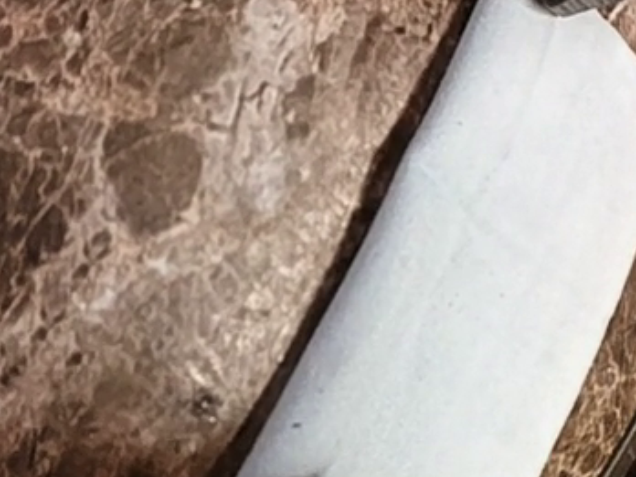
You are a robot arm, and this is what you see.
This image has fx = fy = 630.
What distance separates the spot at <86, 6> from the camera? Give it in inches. 3.4
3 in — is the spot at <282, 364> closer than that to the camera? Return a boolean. false
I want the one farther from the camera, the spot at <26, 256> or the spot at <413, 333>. spot at <413, 333>
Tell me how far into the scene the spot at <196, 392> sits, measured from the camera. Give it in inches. 3.8
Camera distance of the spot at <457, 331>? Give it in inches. 4.6
